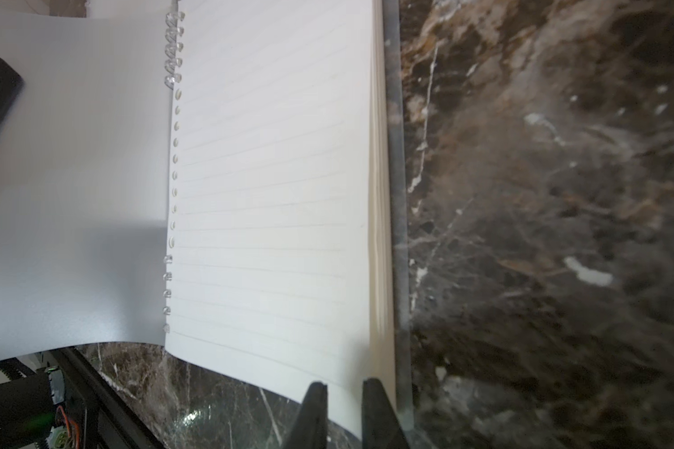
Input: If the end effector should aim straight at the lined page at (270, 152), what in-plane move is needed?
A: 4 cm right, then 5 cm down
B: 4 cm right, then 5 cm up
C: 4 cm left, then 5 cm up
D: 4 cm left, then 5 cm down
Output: C
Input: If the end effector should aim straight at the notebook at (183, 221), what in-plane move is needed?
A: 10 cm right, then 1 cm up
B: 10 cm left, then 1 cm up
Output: B
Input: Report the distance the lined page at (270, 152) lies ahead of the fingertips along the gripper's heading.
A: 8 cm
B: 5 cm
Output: A
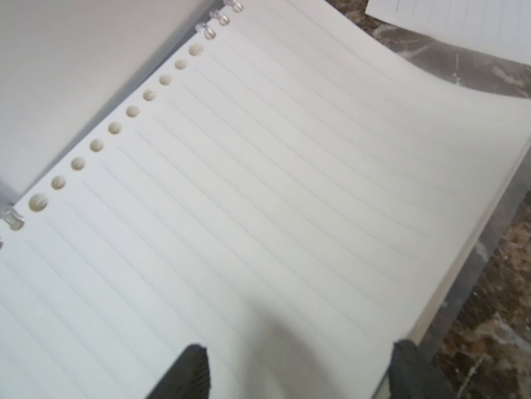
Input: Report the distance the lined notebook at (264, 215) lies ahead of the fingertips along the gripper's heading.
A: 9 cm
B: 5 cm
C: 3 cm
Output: B
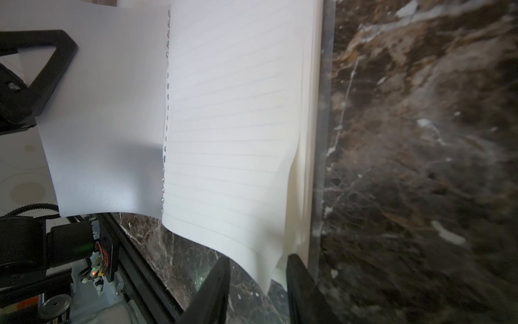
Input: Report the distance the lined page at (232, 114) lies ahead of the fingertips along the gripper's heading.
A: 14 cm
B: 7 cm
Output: B
